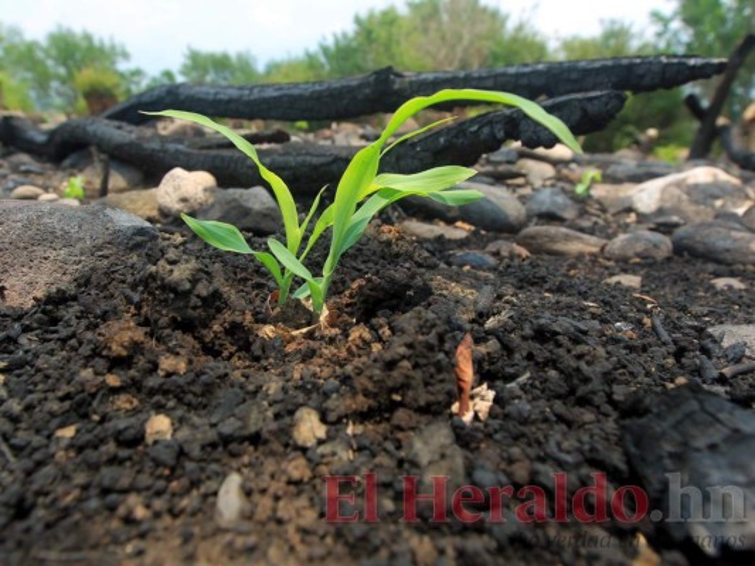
distance camera to the small sprout seen at (353,195) ... 30.4 centimetres
deeper of pixel (191,439) and the green leaf seen at (264,171) ... the green leaf seen at (264,171)
Distance (the green leaf seen at (264,171), the dry brown leaf seen at (463,374)) ... 14.2 centimetres
the dry brown leaf seen at (463,374) depth value ... 27.6 centimetres
the rock seen at (689,194) distance from lens ... 80.3 centimetres
nearer the camera, pixel (336,357) or the gray stone seen at (558,241) ... pixel (336,357)
